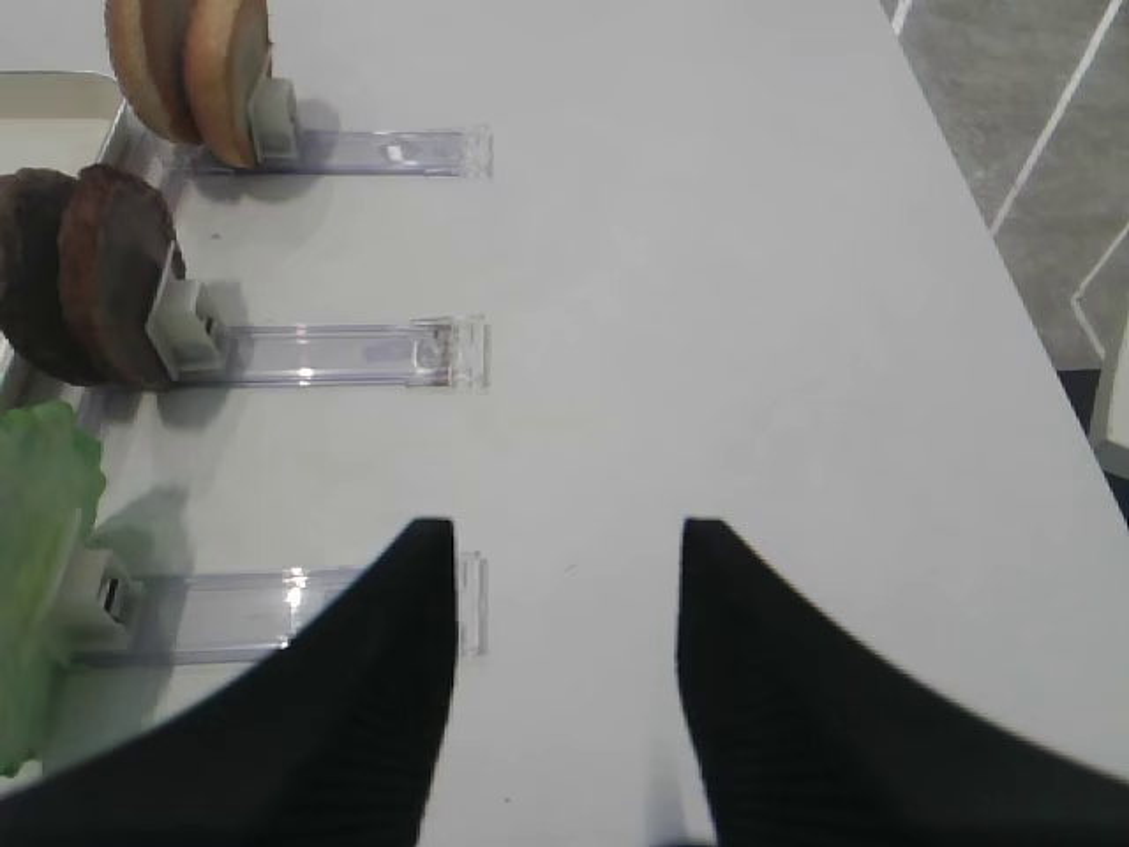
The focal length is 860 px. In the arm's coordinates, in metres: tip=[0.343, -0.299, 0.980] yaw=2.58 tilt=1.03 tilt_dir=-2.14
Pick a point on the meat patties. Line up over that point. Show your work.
Meat patties: pixel (89, 272)
Spot straight below the gripper: below the picture
Offset right in the picture ≈ -0.172 m
Offset up in the picture ≈ 0.174 m
Picture right, in the arm's axes = (cos(yaw), sin(yaw)) = (cos(2.58), sin(2.58)) = (-0.846, 0.533)
Picture up, in the arm's axes = (-sin(yaw), cos(yaw)) = (-0.533, -0.846)
Move = offset right × picture right + offset up × picture up = -0.172 × (-0.846, 0.533) + 0.174 × (-0.533, -0.846) = (0.053, -0.239) m
Target = tip + move = (0.343, -0.299) + (0.053, -0.239) = (0.396, -0.538) m
Distance to move = √(0.053² + (-0.239)²) = 0.245 m
Lined up already (within 0.02 m)? 0.245 ≥ 0.02, so no
